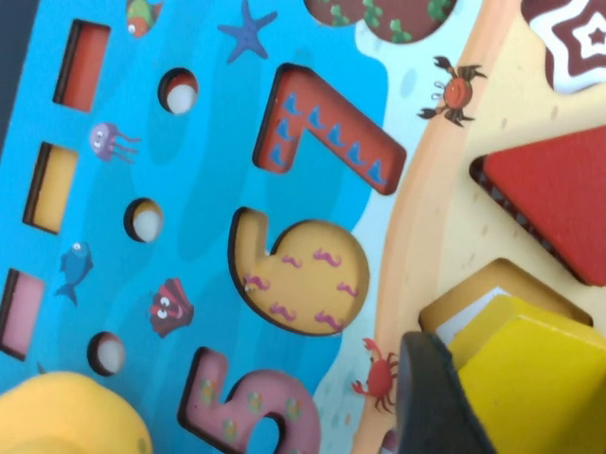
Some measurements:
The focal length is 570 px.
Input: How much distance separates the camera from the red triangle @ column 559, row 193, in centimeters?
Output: 10.8
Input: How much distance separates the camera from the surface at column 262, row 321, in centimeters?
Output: 13.1
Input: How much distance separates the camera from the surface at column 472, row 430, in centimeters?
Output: 7.9
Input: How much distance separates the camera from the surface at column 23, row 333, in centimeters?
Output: 15.3
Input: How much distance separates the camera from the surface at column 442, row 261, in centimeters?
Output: 11.9
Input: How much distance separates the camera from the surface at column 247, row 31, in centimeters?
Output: 13.3
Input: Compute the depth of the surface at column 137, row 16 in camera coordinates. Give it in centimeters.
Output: 14.3
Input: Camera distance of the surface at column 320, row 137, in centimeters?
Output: 12.9
